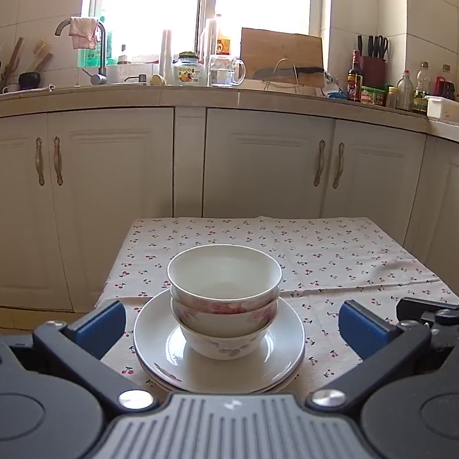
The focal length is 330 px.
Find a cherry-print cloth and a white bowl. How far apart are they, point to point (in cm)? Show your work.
Cherry-print cloth: pixel (335, 260), depth ≈ 57.7 cm
White bowl: pixel (208, 324), depth ≈ 28.1 cm
Offset across the image ≈ 21.0 cm
Depth offset = 57.7 - 28.1 = 29.6 cm
Total distance = sqrt(offset across the image^2 + depth offset^2) = sqrt(21.0^2 + 29.6^2) = 36.3 cm
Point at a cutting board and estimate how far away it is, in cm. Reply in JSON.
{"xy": [264, 47], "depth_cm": 119.5}
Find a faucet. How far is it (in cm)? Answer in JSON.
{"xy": [100, 75], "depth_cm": 105.9}
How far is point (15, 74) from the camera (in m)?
1.081
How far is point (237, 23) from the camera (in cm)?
125.2
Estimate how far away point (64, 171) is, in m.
0.854
